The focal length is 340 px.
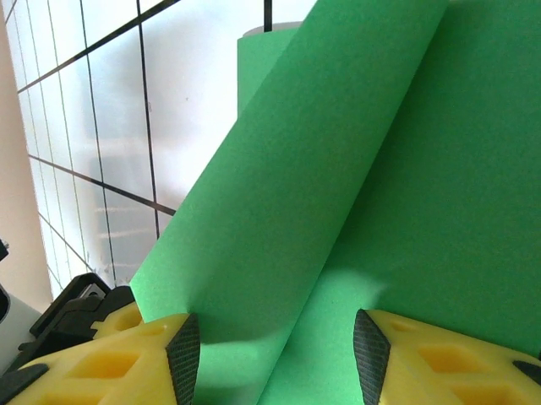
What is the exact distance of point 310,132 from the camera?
72 mm

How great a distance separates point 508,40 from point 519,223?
0.035 meters

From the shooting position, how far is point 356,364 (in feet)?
0.315

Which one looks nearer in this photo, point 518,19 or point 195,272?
point 518,19

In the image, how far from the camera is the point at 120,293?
0.480 ft

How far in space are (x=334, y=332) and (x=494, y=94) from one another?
7.5 cm

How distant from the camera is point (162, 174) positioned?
0.596 feet

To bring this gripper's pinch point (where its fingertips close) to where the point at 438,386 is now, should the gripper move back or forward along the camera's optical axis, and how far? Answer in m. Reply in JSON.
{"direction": "back", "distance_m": 0.037}

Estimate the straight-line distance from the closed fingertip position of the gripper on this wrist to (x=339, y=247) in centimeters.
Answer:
2.9

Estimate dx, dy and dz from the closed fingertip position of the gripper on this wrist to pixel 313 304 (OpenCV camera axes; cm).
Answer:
(1.2, -0.3, 1.4)

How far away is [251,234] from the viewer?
0.079 metres

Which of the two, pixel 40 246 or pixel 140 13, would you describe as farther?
pixel 40 246

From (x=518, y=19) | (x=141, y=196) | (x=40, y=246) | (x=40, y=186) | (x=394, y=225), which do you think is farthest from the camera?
(x=40, y=246)

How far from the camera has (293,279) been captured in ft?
0.268

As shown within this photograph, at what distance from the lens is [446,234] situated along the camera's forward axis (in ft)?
0.242

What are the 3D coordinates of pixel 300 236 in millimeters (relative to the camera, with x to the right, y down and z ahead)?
(7, 7, 78)

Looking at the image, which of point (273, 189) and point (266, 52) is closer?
point (273, 189)

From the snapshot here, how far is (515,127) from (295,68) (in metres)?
0.044

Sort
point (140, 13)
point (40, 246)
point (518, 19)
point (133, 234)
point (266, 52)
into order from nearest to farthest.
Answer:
point (518, 19) < point (266, 52) < point (140, 13) < point (133, 234) < point (40, 246)

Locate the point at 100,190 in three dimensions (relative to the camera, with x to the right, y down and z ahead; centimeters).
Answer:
(-14.2, -1.3, 27.7)

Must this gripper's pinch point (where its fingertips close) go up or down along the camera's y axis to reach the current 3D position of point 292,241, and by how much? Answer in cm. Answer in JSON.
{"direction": "up", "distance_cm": 2.6}

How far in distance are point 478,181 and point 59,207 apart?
476 millimetres

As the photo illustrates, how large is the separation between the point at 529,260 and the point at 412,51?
0.047 metres

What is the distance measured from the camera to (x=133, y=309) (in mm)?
138

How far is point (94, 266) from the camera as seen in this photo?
33.6 centimetres

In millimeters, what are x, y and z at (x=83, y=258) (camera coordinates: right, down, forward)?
(-208, 58, 368)

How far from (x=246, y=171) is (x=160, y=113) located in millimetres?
116
